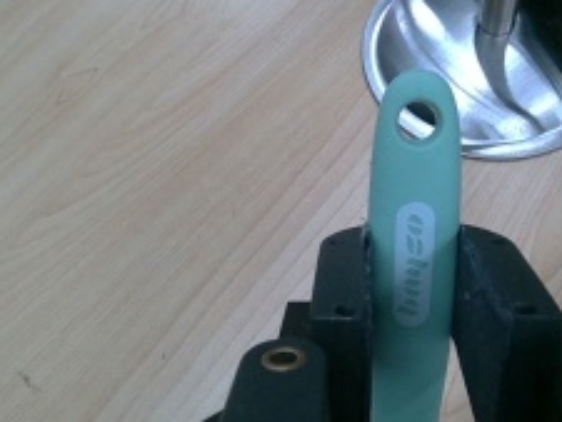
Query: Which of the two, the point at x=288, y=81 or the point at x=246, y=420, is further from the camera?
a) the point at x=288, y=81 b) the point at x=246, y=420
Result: a
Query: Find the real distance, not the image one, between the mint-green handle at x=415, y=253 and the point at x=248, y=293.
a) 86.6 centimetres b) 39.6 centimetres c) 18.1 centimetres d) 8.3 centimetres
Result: c
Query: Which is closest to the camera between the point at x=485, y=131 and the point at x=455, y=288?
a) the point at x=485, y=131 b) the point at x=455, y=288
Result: b
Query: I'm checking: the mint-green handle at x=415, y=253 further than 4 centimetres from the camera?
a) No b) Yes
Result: b
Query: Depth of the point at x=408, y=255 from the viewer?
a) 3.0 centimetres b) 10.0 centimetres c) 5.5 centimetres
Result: b
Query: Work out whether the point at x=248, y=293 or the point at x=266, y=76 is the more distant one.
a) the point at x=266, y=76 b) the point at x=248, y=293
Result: a
